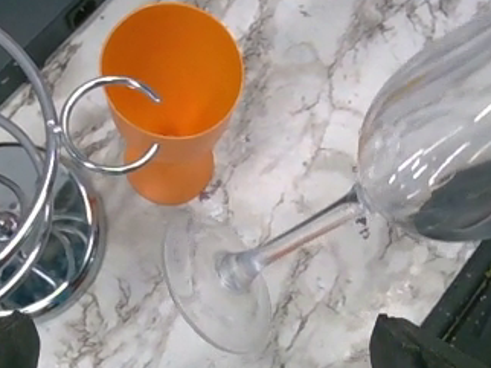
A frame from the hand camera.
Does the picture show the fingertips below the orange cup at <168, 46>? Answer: Yes
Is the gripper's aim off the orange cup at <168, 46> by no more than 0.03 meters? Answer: No
